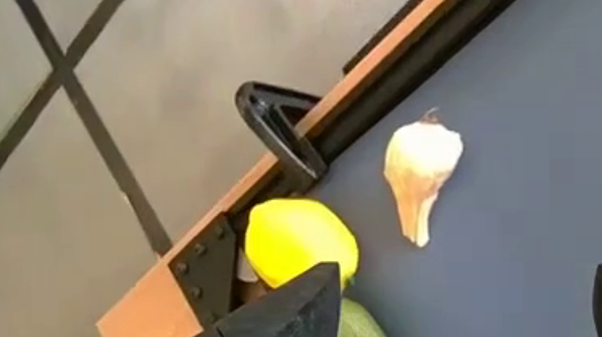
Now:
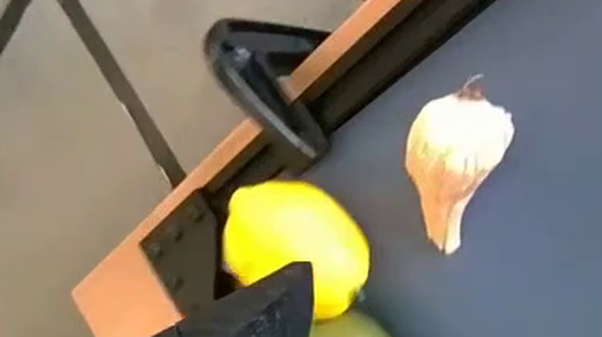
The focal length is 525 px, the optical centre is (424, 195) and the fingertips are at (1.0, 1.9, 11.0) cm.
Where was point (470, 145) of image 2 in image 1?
[431, 156]
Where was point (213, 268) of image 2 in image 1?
[231, 279]
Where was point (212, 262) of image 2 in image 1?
[230, 273]
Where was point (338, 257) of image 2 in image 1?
[336, 252]
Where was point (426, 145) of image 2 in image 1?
[399, 156]
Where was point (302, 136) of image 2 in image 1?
[307, 162]
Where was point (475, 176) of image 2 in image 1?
[435, 178]
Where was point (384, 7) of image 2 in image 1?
[370, 65]
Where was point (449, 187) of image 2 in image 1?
[416, 187]
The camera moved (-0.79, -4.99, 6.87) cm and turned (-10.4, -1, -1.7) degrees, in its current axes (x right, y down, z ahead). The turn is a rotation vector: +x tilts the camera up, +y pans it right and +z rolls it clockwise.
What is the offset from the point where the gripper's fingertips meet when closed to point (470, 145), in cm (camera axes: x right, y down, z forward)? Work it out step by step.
Match in image 1: (431, 156)
Lens distortion: small
With the camera's turn undone = (431, 156) rotated by (10.4, 1, 1.7) degrees = (443, 58)
Parallax in y = 58 − 145 = -87 px
Pixels from centre = 58 − 195 = -137 px
Depth = (focal length × move down − pixels from centre × move ahead) / parallax = (525 × (-4.99) − (-137) × 6.87) / (-87) = (-2619.75 − (-941.19)) / (-87) = -1678.56 / (-87) = 19.3 cm
Right of the camera = (x − centre x) × depth / focal length = (470 − 424) × 19.3 / 525 = 1.7 cm
Down from the camera = (y − centre y) × depth / focal length = (145 − 195) × 19.3 / 525 = -1.8 cm
From the fingertips = (right, down, depth) − fingertips = (1.7, -1.8, 19.3) − (1.0, 1.9, 11.0) = (0.7, -3.7, 8.3) cm
Between the fingers? no
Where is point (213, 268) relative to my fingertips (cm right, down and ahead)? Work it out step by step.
Match in image 1: (231, 279)
Lens distortion: small
With the camera's turn undone = (231, 279) rotated by (10.4, 1, 1.7) degrees = (243, 177)
Parallax in y = 177 − 268 = -91 px
Pixels from centre = 177 − 195 = -18 px
Depth = (focal length × move down − pixels from centre × move ahead) / parallax = (525 × (-4.99) − (-18) × 6.87) / (-91) = (-2619.75 − (-123.66)) / (-91) = -2496.09 / (-91) = 27.4 cm
Right of the camera = (x − centre x) × depth / focal length = (213 − 424) × 27.4 / 525 = -11.0 cm
Down from the camera = (y − centre y) × depth / focal length = (268 − 195) × 27.4 / 525 = 3.8 cm
From the fingertips = (right, down, depth) − fingertips = (-11.0, 3.8, 27.4) − (1.0, 1.9, 11.0) = (-12.0, 1.9, 16.4) cm
Between the fingers? no
